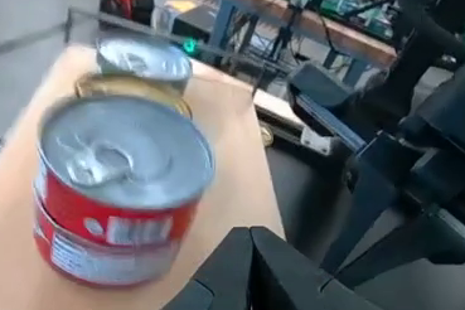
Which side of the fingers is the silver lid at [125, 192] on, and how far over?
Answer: left 2.0 in
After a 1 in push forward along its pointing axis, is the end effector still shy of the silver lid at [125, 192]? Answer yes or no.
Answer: yes
